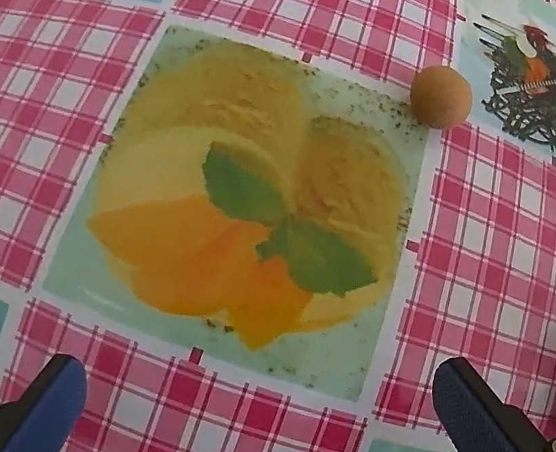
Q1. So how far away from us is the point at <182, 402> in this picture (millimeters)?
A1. 126 millimeters

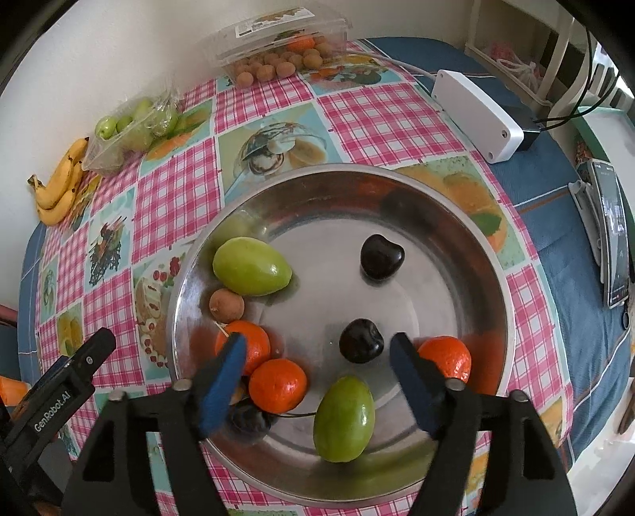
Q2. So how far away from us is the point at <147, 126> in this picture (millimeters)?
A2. 225 millimeters

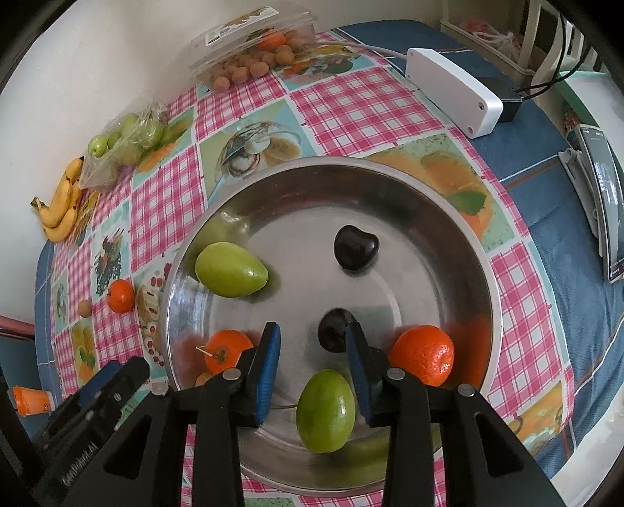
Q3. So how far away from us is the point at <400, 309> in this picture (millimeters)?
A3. 156 millimeters

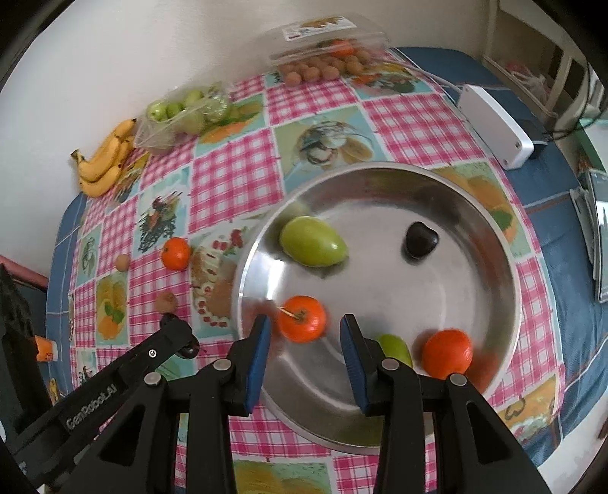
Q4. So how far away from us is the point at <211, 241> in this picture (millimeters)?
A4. 247 millimeters

